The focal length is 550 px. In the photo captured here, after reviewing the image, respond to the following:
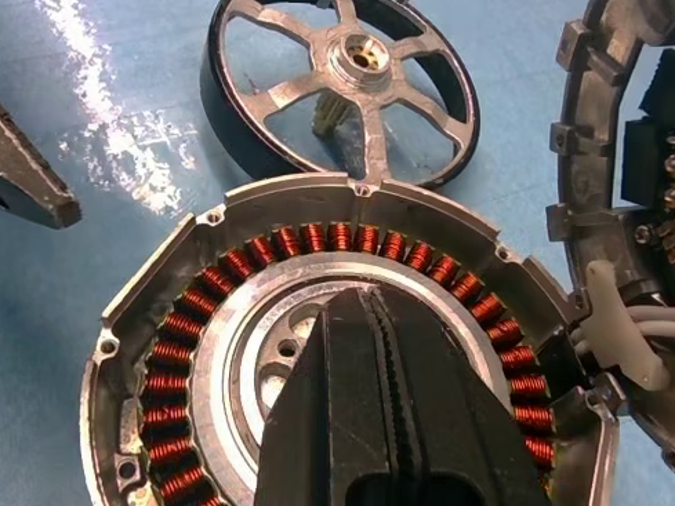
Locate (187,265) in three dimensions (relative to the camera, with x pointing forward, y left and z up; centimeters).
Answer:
(11.5, 3.2, -0.3)

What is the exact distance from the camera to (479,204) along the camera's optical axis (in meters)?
0.174

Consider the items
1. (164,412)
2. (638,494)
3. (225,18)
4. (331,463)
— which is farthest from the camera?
(225,18)

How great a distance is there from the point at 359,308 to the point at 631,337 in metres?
0.046

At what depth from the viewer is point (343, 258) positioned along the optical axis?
4.75 inches

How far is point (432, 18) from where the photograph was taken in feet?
0.734

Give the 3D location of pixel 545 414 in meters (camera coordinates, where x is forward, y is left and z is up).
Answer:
(0.109, -0.040, -0.031)

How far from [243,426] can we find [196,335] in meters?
0.020

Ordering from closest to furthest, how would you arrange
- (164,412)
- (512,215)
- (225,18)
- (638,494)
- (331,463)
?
1. (331,463)
2. (164,412)
3. (638,494)
4. (225,18)
5. (512,215)

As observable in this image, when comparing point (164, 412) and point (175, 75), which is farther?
point (175, 75)

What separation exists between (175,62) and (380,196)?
0.108m

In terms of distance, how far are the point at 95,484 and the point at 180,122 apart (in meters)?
0.124

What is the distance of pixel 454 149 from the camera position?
0.557 feet

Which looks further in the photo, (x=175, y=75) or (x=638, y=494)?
(x=175, y=75)

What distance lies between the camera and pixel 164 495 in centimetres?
9.1

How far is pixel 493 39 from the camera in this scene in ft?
0.723

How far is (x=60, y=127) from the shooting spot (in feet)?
0.556

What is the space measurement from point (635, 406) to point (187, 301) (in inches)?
3.35

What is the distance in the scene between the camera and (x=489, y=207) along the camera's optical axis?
0.571ft

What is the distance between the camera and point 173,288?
113mm

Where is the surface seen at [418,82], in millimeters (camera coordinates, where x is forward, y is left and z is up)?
(198, -29, 61)

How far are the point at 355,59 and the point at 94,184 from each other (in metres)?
0.085

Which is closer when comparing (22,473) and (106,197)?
(22,473)
